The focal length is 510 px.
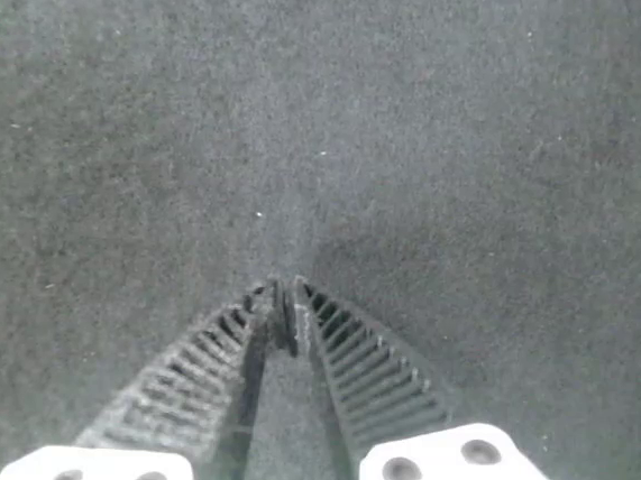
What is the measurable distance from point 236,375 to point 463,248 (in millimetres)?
77

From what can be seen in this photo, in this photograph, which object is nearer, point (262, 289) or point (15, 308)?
point (262, 289)

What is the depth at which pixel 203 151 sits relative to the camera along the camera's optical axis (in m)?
0.144

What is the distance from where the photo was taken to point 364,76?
0.142 meters

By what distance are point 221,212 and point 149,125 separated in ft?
0.104

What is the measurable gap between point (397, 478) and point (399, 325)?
0.072 metres

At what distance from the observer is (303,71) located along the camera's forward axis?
142mm

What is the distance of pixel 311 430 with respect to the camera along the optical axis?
0.485 ft

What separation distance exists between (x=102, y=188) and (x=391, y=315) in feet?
0.295

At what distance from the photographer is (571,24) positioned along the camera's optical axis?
140 mm

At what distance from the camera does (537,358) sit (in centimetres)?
14.8

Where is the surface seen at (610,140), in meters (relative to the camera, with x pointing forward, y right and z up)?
(0.142, 0.081, 0.028)

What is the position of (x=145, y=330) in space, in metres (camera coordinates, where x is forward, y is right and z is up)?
(0.148, -0.050, -0.026)

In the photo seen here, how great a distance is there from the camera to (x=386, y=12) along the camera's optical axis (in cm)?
14.0

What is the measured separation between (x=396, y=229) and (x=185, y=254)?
61 mm

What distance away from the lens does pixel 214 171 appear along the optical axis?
14.4cm

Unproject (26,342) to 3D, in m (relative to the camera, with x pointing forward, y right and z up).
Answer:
(0.149, -0.085, -0.030)

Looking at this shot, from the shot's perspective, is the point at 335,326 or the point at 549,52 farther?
the point at 549,52

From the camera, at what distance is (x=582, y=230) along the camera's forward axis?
144mm

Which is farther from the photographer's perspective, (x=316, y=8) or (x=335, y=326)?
(x=316, y=8)

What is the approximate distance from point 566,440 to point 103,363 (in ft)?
0.444
